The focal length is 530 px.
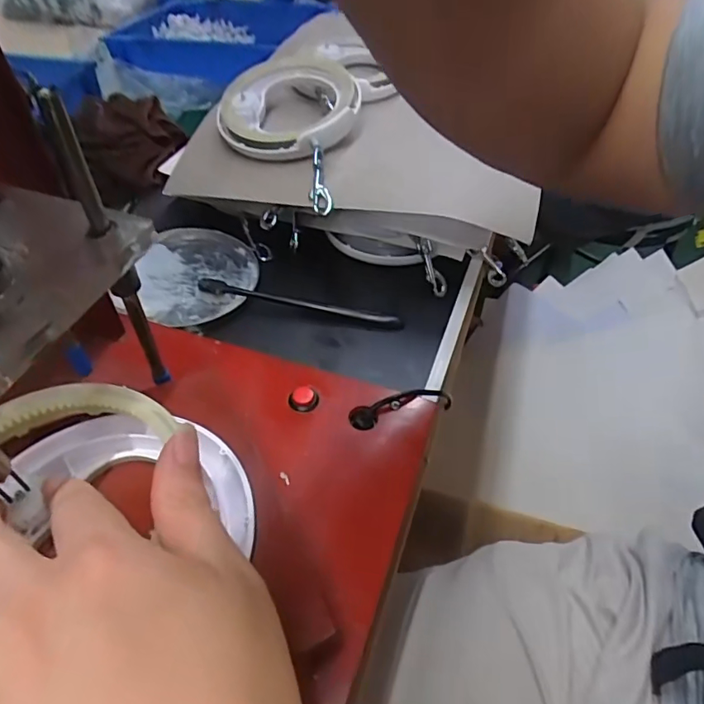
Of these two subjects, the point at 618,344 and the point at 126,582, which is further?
the point at 618,344

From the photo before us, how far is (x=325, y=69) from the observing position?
1.588 ft

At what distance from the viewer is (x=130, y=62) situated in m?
0.73

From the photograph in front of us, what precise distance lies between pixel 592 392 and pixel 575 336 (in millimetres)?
105

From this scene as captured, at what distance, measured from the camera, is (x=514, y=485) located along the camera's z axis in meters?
0.97

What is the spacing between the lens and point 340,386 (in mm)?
342

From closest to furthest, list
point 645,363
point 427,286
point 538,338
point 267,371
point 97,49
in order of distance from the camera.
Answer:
point 267,371
point 427,286
point 97,49
point 645,363
point 538,338

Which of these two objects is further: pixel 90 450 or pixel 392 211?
pixel 392 211

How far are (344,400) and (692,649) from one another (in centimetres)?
27.2

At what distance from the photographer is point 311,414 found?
323mm

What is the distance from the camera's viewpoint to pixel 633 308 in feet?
2.95

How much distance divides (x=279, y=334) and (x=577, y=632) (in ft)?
1.05

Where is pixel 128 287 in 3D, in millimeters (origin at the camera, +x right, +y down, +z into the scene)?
(-111, -32, 262)

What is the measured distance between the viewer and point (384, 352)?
0.43m

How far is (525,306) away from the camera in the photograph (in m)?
1.03

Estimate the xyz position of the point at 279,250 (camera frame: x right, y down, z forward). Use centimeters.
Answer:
(-6.8, -9.5, 49.7)

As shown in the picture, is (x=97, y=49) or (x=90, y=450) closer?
(x=90, y=450)

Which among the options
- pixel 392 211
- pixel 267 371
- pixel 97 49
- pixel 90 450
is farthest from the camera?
pixel 97 49

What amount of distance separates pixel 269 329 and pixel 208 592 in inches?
11.66

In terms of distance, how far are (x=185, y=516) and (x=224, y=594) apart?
36 millimetres

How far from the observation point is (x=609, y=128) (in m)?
0.24

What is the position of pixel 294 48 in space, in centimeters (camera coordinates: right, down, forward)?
(-5.4, -28.7, 49.9)

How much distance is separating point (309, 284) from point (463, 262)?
0.456 ft
